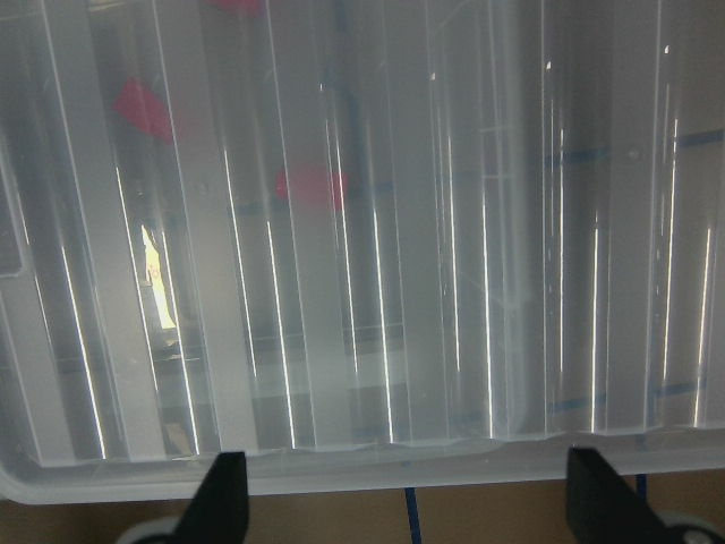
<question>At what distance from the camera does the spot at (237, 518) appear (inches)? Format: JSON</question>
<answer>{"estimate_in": 5.4}</answer>
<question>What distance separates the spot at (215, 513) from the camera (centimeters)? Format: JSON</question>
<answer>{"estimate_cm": 11.8}</answer>
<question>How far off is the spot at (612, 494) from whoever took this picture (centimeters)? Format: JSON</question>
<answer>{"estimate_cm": 12.1}</answer>
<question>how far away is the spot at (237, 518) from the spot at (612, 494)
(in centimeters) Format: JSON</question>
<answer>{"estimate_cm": 9.4}</answer>
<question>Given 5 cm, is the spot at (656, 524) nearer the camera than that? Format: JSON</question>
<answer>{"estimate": false}</answer>
